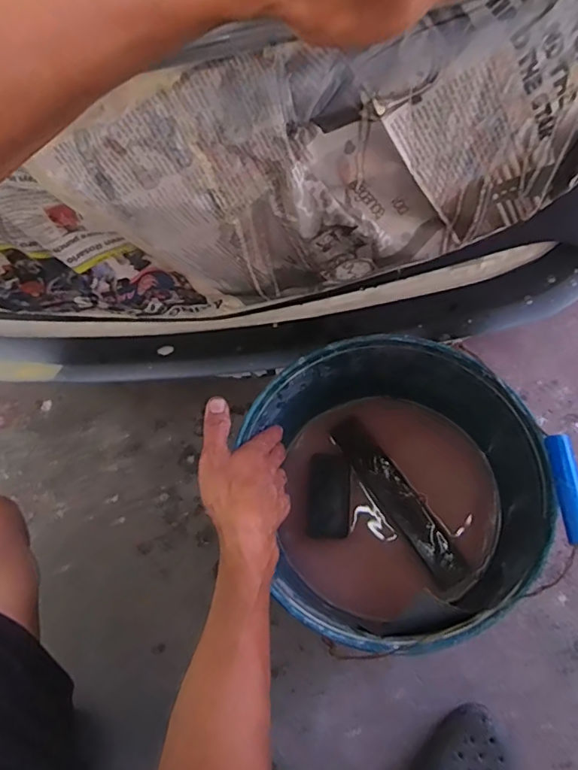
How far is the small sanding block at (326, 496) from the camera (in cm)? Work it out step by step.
Edges: (329, 454), (327, 539)
True span ≈ 10.5 cm
Span in pixels = sqrt((329 - 327)^2 + (539 - 454)^2) = 85 px
Focal length ≈ 510 px
Distance from the camera = focal length * true span / span in pixels = 510 * 10.5 / 85 = 63.0 cm
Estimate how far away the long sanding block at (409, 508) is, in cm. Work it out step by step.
Edges: (342, 422), (461, 583)
True span ≈ 24.1 cm
Span in pixels = sqrt((461 - 342)^2 + (583 - 422)^2) = 200 px
Distance from the camera = focal length * true span / span in pixels = 510 * 24.1 / 200 = 61.5 cm
